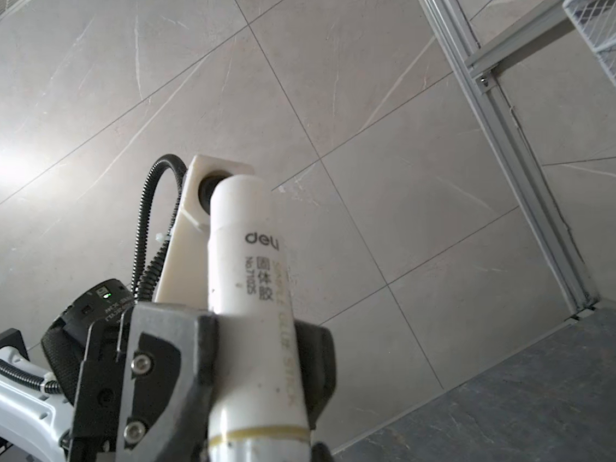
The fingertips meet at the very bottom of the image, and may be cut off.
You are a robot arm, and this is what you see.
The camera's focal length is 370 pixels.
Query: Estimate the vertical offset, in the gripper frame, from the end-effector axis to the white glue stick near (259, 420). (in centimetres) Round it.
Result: Up by 2 centimetres
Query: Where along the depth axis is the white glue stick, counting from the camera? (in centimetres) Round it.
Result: 8 centimetres
